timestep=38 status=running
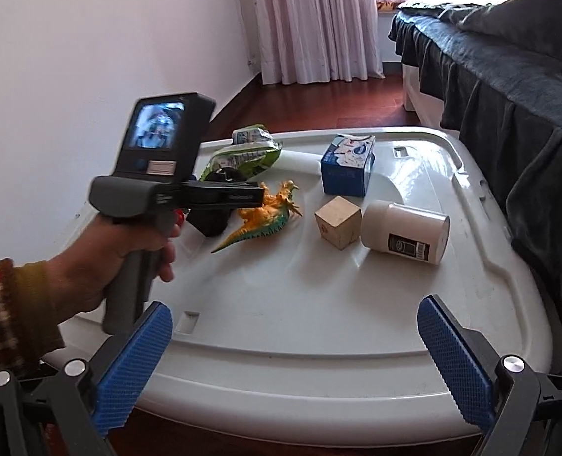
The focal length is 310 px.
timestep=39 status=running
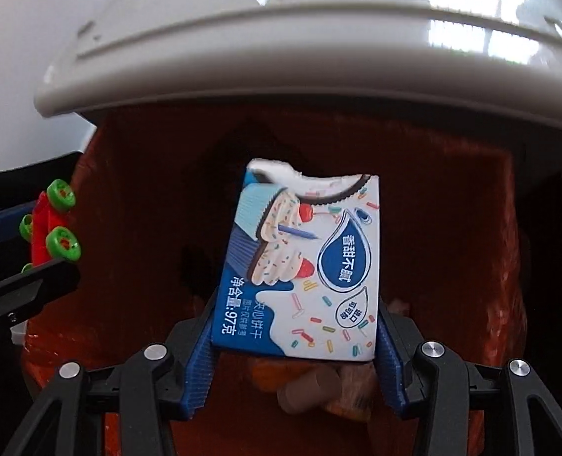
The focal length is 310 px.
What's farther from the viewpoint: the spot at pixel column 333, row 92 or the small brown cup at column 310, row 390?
small brown cup at column 310, row 390
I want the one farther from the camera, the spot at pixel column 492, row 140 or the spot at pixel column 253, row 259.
spot at pixel column 492, row 140
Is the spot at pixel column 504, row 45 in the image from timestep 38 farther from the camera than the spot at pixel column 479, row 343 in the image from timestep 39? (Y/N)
Y
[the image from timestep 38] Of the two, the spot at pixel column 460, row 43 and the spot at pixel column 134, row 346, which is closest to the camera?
spot at pixel column 134, row 346
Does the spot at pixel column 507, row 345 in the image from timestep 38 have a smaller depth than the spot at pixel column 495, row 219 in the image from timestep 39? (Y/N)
N
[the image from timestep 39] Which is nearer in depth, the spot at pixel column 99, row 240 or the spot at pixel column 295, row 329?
spot at pixel column 295, row 329
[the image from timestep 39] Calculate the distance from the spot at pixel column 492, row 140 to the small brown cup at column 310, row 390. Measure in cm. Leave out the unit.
33.9
